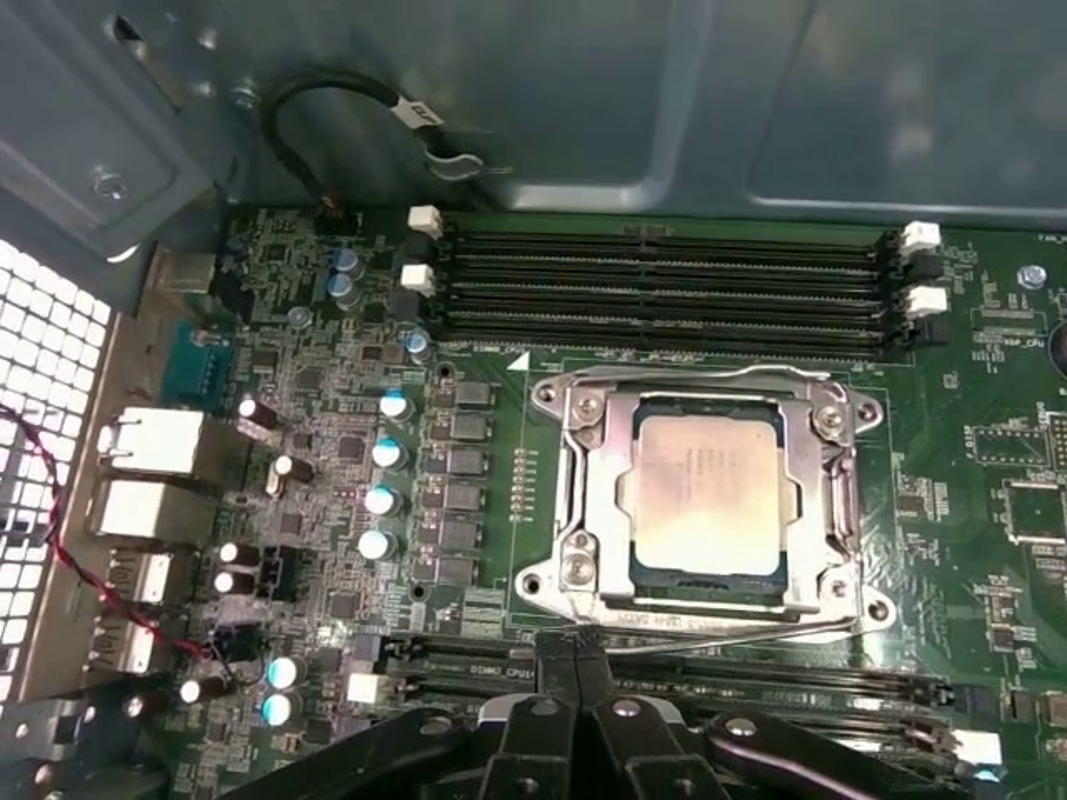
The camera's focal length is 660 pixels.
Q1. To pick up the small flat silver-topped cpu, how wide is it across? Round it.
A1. Something like 4 centimeters.

